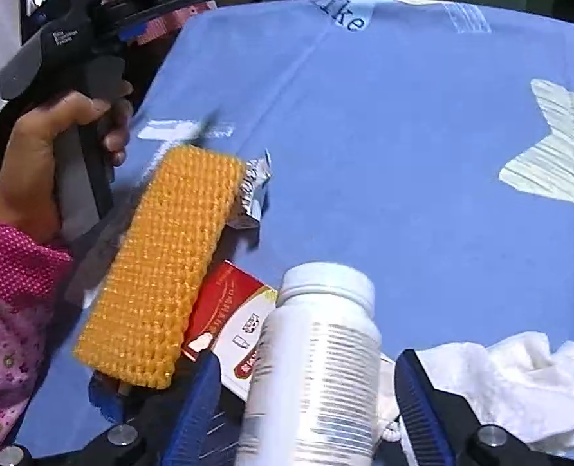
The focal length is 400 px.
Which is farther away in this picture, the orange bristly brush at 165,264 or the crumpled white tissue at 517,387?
the orange bristly brush
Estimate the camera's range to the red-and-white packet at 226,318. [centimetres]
19.1 centimetres
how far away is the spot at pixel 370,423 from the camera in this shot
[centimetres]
12.5 centimetres
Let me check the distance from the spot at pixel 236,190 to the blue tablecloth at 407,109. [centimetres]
16.9 centimetres
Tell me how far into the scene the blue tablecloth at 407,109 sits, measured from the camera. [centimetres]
30.7 centimetres
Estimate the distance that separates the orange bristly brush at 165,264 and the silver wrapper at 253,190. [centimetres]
7.7 centimetres
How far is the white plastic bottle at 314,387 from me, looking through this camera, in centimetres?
12.2 centimetres
